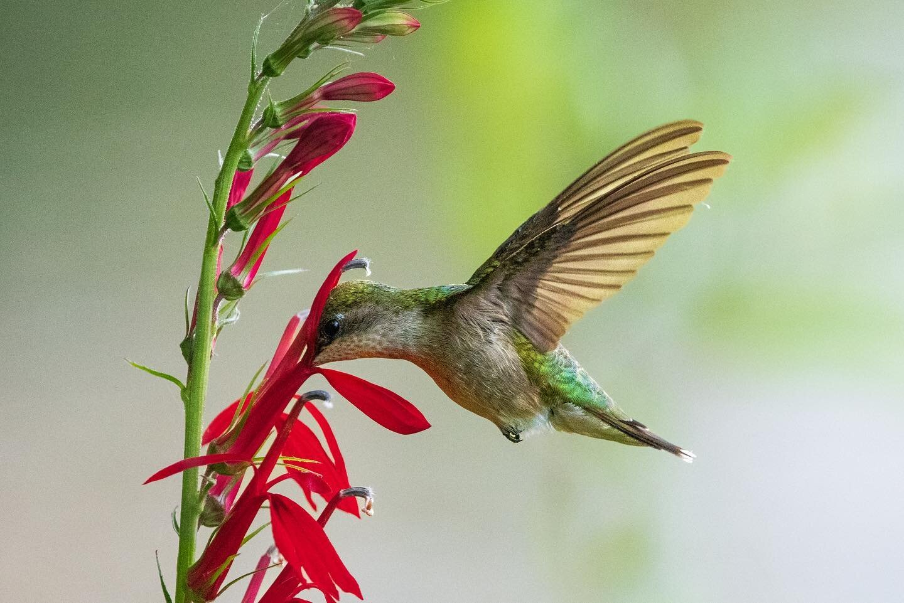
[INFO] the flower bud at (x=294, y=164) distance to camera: 205 mm.
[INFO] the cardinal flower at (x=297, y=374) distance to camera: 209 mm.
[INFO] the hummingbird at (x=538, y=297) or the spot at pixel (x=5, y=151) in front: The hummingbird at (x=538, y=297).
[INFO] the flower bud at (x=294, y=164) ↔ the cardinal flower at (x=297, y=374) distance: 36 mm.
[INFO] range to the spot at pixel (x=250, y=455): 202 mm.
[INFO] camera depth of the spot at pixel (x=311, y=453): 226 mm.
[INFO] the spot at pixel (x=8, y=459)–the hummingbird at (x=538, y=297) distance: 175 mm.
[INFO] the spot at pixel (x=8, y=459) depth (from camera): 340 mm.
